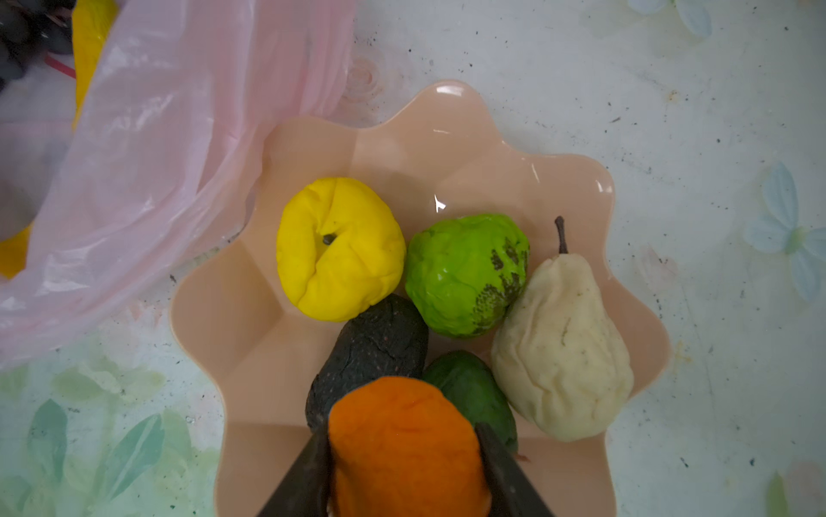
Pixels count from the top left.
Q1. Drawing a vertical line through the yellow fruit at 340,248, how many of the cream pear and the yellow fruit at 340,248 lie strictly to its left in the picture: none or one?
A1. None.

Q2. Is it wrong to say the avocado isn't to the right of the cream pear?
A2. No.

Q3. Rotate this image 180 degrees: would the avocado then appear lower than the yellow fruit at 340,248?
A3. No.

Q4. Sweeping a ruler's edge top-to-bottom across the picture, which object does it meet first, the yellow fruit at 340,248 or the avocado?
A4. The yellow fruit.

